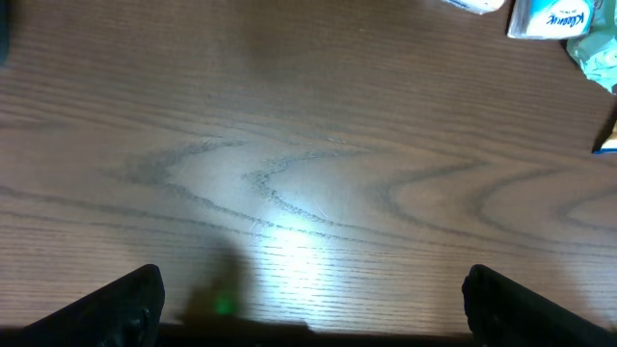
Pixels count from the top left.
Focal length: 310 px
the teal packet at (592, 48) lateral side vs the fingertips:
right
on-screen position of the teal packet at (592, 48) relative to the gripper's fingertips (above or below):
above
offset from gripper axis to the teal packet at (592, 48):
21.2 cm right, 5.4 cm up
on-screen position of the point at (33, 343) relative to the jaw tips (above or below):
below
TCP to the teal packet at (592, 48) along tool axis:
18.1 cm
